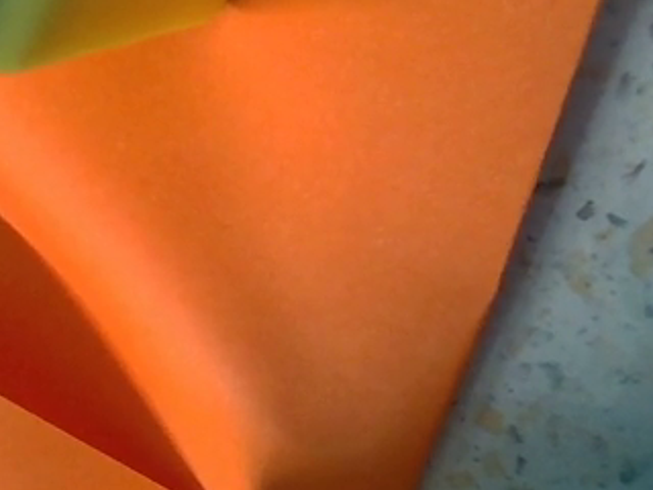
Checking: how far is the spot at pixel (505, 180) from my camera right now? 8.0 centimetres
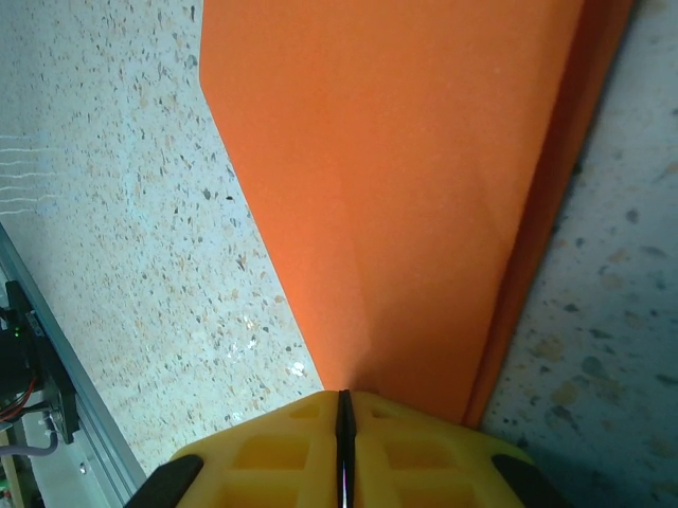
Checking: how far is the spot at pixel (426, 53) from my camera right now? 6.4 centimetres
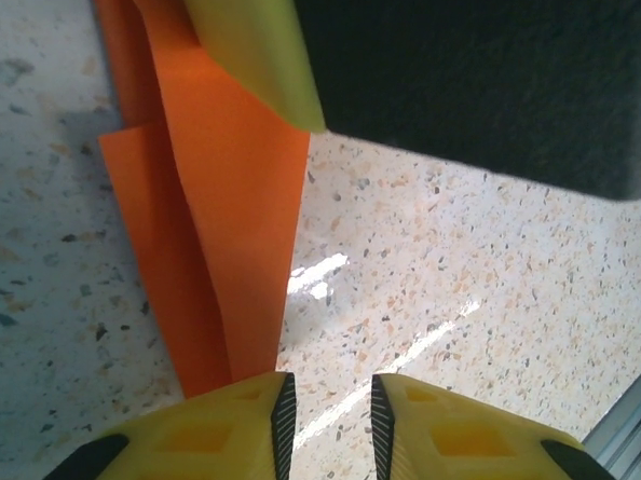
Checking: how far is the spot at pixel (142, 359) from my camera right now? 8.9 centimetres
